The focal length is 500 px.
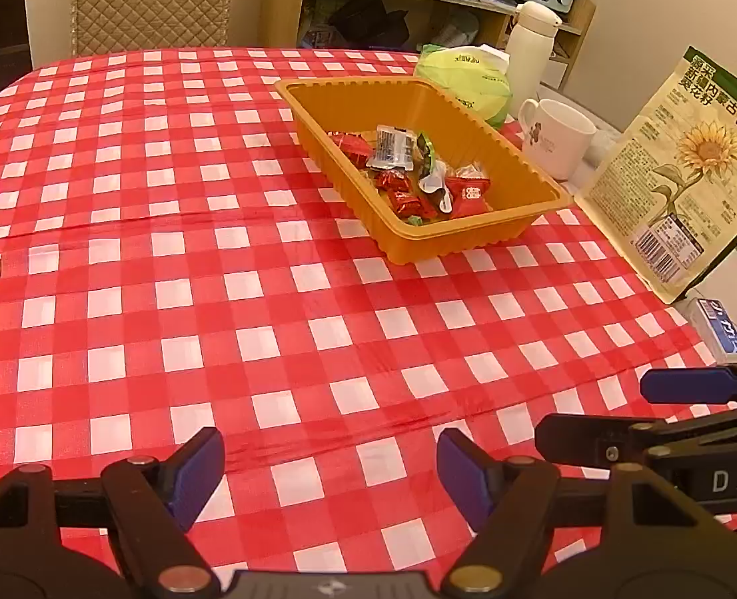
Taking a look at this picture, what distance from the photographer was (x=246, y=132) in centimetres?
53.9

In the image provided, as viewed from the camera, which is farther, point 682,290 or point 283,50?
point 283,50

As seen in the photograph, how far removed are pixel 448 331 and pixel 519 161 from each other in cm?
21.9

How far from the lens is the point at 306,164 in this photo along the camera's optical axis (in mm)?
516

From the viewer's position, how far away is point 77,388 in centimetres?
29.2

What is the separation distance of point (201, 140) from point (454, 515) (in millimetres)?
453

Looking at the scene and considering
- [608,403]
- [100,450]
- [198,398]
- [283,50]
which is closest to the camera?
[100,450]

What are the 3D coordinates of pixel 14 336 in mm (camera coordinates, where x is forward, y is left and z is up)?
(303, 264, -26)

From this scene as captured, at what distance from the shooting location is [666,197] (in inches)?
19.43

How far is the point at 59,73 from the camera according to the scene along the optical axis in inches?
22.74

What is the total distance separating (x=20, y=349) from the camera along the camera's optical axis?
29.8 cm

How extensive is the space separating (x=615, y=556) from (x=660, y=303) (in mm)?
525

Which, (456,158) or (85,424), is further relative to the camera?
(456,158)

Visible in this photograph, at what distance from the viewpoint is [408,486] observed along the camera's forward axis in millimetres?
302

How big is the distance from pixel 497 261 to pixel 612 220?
0.668 feet

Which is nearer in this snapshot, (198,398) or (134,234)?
(198,398)

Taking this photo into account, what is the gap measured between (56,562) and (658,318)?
0.56 metres

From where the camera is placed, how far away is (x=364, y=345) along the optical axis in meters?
0.37

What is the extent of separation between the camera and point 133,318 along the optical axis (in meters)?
0.34

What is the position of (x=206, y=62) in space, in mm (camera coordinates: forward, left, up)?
(655, 236, 358)

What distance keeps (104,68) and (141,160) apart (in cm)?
28.0

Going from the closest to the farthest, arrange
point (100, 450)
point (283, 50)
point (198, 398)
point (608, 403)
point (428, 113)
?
point (100, 450) → point (198, 398) → point (608, 403) → point (428, 113) → point (283, 50)

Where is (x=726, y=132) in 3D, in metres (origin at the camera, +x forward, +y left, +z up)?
(0.432, -0.410, 0.190)
